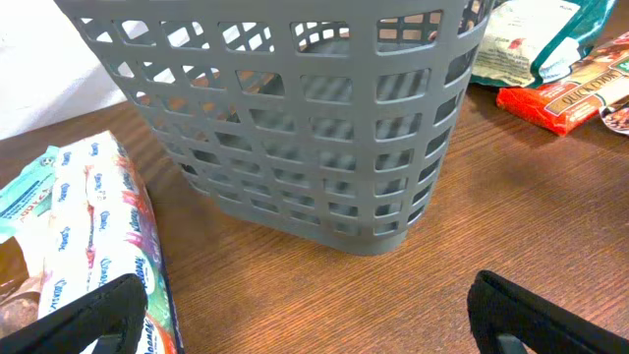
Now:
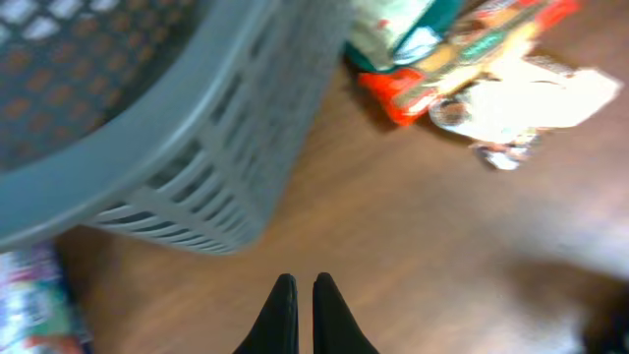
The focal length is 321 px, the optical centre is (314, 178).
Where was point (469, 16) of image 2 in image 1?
[607, 44]
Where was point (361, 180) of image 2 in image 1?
[524, 186]
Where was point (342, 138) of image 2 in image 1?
[486, 147]
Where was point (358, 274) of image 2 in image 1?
[559, 292]
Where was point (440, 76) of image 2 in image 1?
[601, 84]
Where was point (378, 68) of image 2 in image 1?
[518, 84]
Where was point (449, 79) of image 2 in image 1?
[611, 87]
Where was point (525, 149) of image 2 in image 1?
out of view
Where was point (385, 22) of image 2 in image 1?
[521, 39]
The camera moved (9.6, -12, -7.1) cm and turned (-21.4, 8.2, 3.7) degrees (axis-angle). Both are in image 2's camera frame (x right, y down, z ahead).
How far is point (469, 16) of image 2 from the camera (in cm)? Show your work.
In image 1: (607, 44)
Lens distortion: small
Without the rotation = (607, 44) rotated by (21.4, -8.2, -3.7) degrees = (581, -123)
Shift in y = -123 - 16 = -139 px
Pixels from centre = -123 - 178 = -301 px
Depth = (focal length * move down - pixels from centre * move ahead) / shift = (321 * (-12) - (-301) * (-7.1)) / (-139) = (-3852 - 2137.1) / (-139) = -5989.1 / (-139) = 43.1 cm
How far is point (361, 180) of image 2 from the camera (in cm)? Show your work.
In image 1: (524, 186)
Lens distortion: small
Without the rotation = (524, 186) rotated by (21.4, -8.2, -3.7) degrees = (471, 53)
Shift in y = 53 - 180 = -127 px
Pixels from centre = 53 - 178 = -125 px
Depth = (focal length * move down - pixels from centre * move ahead) / shift = (321 * (-12) - (-125) * (-7.1)) / (-127) = (-3852 - 887.5) / (-127) = -4739.5 / (-127) = 37.3 cm
